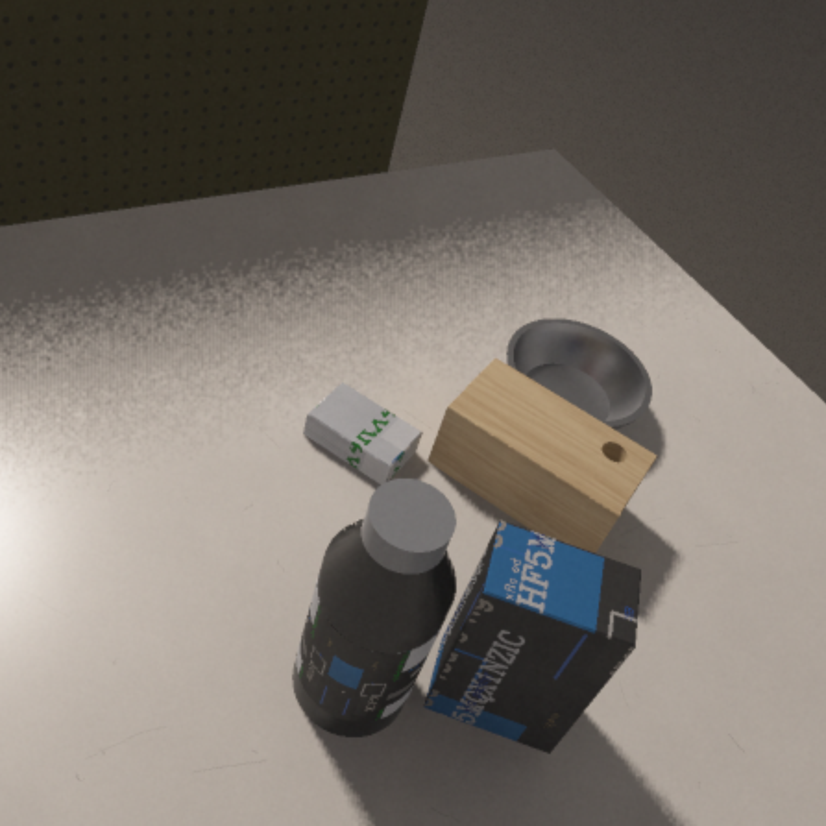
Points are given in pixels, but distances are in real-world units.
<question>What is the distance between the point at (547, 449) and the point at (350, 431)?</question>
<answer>3.9 inches</answer>
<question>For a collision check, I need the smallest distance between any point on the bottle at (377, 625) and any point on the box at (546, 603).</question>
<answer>0.3 inches</answer>
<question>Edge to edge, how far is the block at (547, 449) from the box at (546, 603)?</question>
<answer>2.7 inches</answer>
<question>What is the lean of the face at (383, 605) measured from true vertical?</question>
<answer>26 degrees</answer>
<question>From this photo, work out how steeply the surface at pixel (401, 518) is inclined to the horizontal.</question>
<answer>0 degrees</answer>
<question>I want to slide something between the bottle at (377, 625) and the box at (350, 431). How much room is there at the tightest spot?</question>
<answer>3.2 inches</answer>
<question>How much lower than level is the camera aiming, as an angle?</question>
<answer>45 degrees</answer>
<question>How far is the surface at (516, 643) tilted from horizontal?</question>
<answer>90 degrees</answer>
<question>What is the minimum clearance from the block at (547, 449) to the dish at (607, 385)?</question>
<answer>0.2 inches</answer>
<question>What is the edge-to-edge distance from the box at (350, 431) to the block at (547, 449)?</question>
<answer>0.3 inches</answer>
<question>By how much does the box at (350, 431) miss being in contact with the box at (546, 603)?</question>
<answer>3.4 inches</answer>
